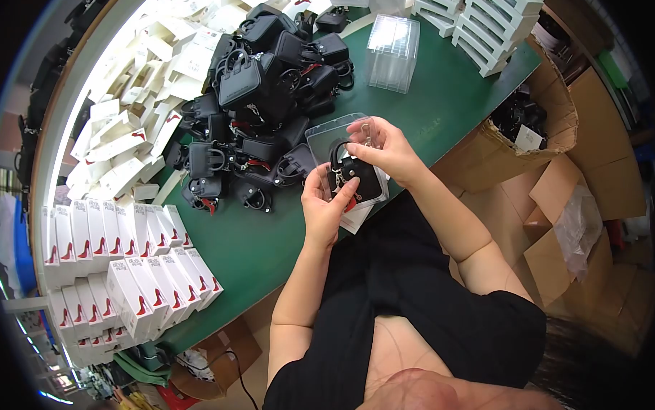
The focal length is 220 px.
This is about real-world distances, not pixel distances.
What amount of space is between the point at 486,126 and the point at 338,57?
1.307 ft

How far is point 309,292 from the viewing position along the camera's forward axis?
13.64 inches

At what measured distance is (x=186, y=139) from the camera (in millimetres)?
548

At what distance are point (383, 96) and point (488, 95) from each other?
291 millimetres

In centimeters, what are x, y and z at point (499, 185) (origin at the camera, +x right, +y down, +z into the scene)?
(98.0, -11.5, 98.0)

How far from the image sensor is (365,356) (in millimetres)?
196

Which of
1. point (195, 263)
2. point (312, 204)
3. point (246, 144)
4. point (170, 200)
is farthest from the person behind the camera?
point (170, 200)

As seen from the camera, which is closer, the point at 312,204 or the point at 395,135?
the point at 395,135

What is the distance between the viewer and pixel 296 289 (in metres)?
0.350

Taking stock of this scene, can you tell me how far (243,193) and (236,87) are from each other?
0.233 metres

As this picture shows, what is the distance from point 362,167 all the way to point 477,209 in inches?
41.92

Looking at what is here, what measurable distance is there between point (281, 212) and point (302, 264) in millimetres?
171

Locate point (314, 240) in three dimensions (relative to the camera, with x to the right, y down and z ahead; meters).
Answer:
(-0.020, 0.052, 0.323)

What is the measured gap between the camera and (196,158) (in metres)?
0.387

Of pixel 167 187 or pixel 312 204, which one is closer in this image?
pixel 312 204

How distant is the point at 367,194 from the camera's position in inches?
13.00

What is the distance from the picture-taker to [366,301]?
26.2cm

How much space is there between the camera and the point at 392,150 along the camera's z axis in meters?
0.281

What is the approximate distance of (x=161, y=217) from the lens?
0.463 meters

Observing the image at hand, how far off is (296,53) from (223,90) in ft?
0.566

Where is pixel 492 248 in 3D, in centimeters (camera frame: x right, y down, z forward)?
(27.6, 7.0, 29.0)

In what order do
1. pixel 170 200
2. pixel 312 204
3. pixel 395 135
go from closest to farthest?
pixel 395 135, pixel 312 204, pixel 170 200
